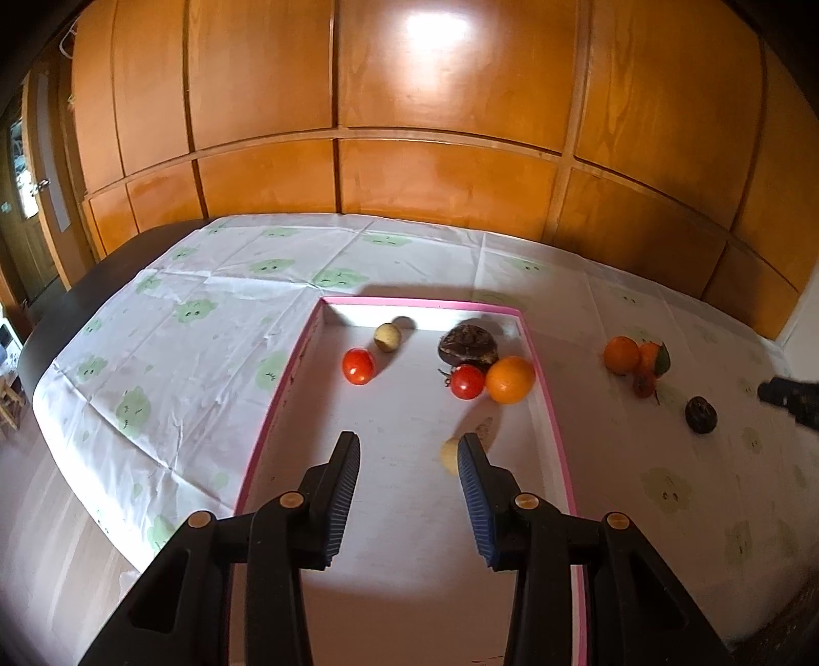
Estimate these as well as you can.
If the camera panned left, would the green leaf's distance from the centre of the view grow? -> yes
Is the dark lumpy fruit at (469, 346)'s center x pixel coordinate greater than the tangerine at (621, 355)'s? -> no
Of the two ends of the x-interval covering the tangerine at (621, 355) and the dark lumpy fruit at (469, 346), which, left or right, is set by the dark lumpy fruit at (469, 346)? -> left
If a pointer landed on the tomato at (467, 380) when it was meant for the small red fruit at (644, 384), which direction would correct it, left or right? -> right
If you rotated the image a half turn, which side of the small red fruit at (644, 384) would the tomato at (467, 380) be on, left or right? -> right
